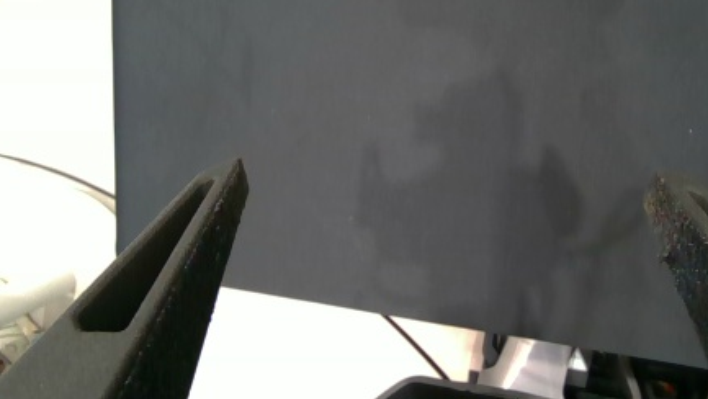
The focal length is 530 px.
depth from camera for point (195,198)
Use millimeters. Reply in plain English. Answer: Measured from the camera, point (195,198) is 109 millimeters away.
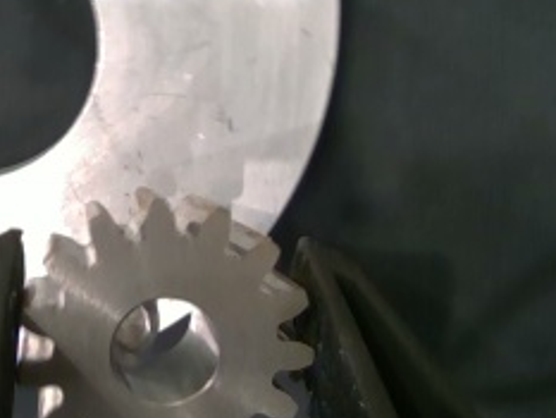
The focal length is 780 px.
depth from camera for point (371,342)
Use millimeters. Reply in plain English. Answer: Measured from the camera, point (371,342) is 103 millimeters away.
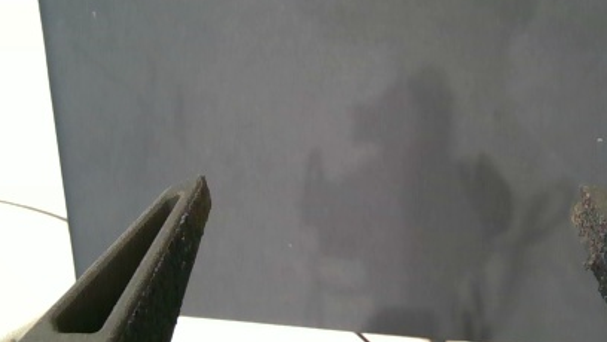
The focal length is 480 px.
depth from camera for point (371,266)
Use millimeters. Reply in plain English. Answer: Measured from the camera, point (371,266) is 314 millimeters away.
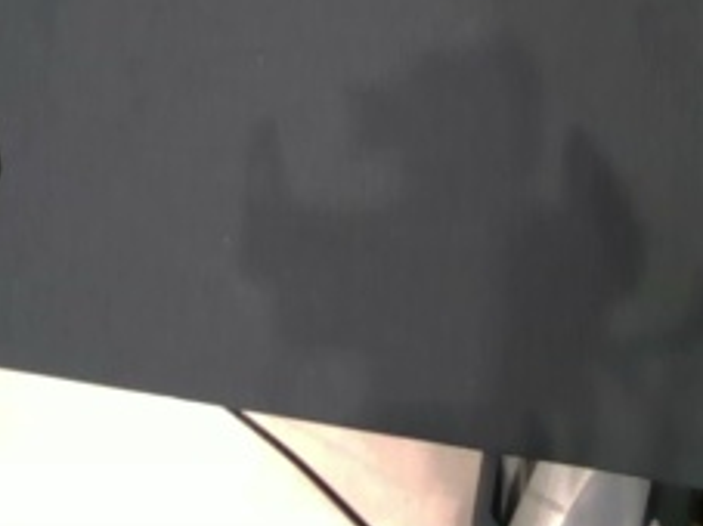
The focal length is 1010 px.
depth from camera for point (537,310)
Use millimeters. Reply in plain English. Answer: Measured from the camera, point (537,310) is 344 millimeters away.
